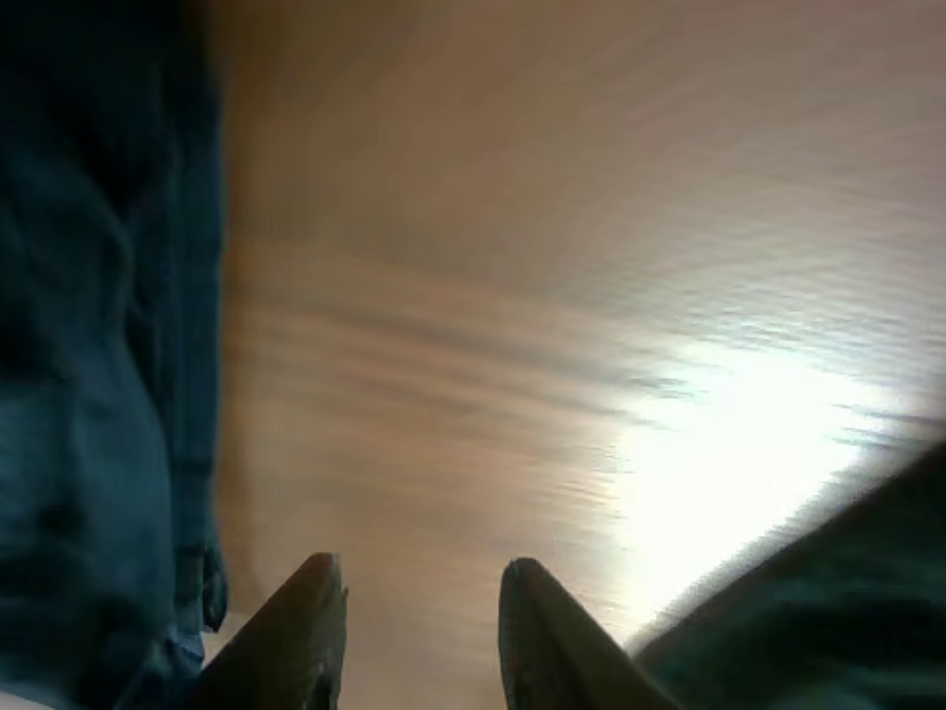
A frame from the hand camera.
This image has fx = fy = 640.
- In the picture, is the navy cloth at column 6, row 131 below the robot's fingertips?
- No.
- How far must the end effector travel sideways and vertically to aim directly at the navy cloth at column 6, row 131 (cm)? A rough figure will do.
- Adjust 10 cm to the left and 6 cm up.
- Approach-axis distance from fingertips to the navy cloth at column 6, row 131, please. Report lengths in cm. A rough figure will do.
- Around 9 cm to go.
